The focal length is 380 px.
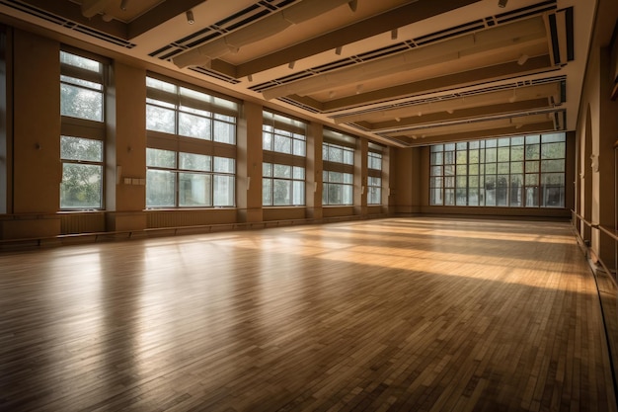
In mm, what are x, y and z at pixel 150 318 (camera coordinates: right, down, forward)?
(-1729, 1228, 4188)

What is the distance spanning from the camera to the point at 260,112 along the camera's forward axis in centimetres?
1652

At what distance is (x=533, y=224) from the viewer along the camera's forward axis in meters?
19.9

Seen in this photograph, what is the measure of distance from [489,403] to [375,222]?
18369 millimetres

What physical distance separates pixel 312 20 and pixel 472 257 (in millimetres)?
6924

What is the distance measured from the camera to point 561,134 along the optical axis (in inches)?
932

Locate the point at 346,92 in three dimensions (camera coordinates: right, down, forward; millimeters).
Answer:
(1543, -4733, 16000)

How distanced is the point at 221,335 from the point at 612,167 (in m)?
8.18

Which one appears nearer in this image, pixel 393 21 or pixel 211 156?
pixel 393 21

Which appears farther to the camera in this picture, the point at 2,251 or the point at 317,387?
the point at 2,251

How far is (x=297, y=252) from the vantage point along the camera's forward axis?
9.41 meters

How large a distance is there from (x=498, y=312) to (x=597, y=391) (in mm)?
1860

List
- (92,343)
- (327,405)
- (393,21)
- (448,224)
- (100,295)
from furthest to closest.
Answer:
(448,224) > (393,21) > (100,295) > (92,343) > (327,405)

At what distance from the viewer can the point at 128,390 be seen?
102 inches

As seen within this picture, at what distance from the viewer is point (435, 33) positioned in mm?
9250

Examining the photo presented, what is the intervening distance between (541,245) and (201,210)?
1133cm

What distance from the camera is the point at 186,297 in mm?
5074

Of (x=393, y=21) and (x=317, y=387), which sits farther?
(x=393, y=21)

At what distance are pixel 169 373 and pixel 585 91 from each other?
13.9 metres

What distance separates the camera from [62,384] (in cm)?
268

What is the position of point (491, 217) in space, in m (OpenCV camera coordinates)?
(12.23, 0.80, 25.77)

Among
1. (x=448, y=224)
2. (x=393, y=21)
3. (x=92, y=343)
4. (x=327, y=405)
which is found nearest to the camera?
(x=327, y=405)

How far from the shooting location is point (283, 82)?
13.5 metres
